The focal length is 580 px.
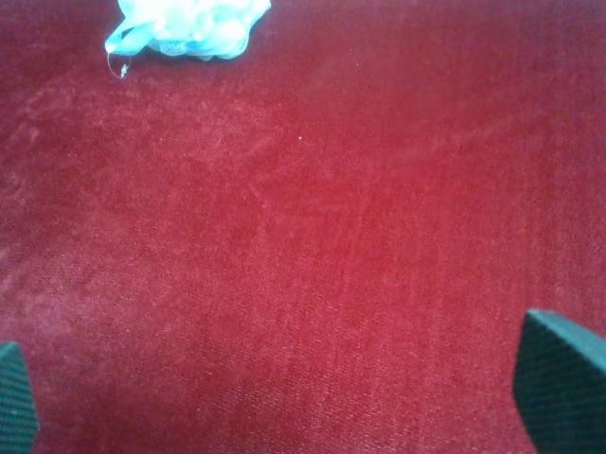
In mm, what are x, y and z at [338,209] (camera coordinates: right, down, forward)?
(23, -22, 440)

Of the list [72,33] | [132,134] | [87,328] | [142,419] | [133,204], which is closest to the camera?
[142,419]

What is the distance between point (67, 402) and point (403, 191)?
275 millimetres

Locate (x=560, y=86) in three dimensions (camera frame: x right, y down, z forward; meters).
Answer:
(0.213, -0.129, 0.496)

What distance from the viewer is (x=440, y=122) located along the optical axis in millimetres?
481

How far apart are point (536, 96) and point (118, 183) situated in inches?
13.85

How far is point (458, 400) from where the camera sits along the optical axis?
35.6cm

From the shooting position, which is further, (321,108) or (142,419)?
(321,108)

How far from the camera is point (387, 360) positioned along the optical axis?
373 millimetres

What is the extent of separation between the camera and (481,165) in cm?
45.4

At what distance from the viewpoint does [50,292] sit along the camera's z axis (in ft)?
1.356

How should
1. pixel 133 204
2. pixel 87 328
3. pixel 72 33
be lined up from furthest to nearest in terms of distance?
1. pixel 72 33
2. pixel 133 204
3. pixel 87 328

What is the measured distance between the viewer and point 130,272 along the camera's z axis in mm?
419

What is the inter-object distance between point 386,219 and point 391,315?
0.256ft

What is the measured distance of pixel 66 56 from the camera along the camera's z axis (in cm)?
55.5

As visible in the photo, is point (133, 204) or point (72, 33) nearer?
point (133, 204)

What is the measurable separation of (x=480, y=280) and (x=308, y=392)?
14.1 cm

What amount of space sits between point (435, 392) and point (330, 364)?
0.218ft

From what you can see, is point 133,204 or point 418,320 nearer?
point 418,320

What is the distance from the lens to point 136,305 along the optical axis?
15.91 inches

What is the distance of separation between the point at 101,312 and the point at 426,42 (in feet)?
1.204

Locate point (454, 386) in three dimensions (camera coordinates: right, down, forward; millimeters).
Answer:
(91, 91, 361)

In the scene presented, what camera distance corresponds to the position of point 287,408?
0.360 m
